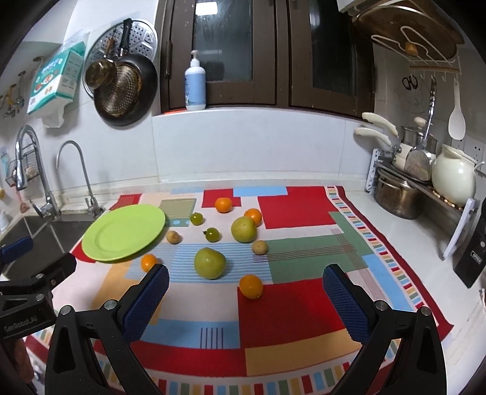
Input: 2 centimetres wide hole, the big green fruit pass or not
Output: No
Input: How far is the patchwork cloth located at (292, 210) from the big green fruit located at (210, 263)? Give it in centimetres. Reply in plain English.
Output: 28.0 centimetres
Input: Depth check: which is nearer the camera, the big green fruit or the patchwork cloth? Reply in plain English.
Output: Looks like the big green fruit.
